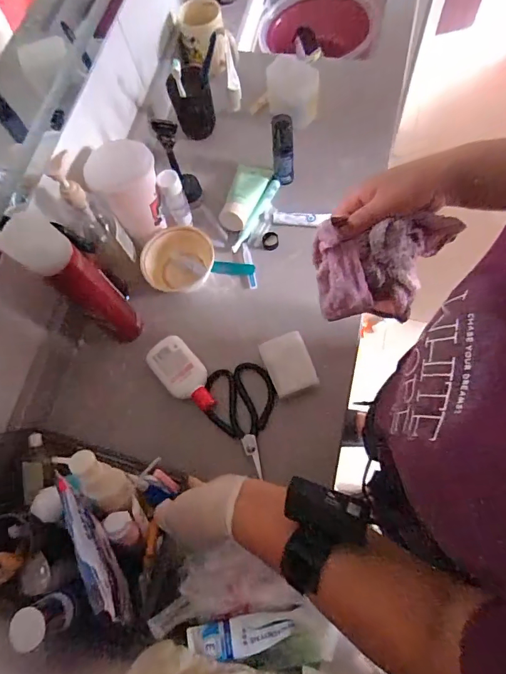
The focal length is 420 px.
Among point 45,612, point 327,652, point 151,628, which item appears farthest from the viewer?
point 327,652

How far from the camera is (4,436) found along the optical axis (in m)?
0.545

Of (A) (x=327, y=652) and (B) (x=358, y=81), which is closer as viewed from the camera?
(A) (x=327, y=652)

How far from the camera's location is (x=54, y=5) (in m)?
1.024

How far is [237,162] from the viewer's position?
2.503ft

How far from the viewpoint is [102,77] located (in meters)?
0.633

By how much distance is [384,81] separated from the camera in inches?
36.18

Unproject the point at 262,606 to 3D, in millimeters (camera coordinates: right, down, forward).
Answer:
(11, 295, 463)

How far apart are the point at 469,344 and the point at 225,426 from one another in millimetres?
381

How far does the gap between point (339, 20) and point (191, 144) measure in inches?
24.59

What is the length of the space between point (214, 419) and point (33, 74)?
2.336 feet

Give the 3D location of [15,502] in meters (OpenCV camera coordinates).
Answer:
(-0.295, 0.205, 0.525)

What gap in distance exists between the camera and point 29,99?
778 mm

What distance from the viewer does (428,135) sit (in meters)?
2.072

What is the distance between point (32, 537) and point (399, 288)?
0.528 m

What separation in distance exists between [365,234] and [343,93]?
0.605m

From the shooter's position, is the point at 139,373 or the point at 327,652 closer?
the point at 327,652

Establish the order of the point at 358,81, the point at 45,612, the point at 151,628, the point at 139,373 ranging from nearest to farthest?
the point at 45,612 < the point at 151,628 < the point at 139,373 < the point at 358,81

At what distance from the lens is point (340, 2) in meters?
1.050

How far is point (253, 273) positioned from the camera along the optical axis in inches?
26.83

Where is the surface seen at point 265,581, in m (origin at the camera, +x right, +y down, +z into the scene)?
(0.014, 0.275, 0.475)

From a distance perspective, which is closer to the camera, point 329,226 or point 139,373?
point 329,226

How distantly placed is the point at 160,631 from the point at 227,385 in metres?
0.304
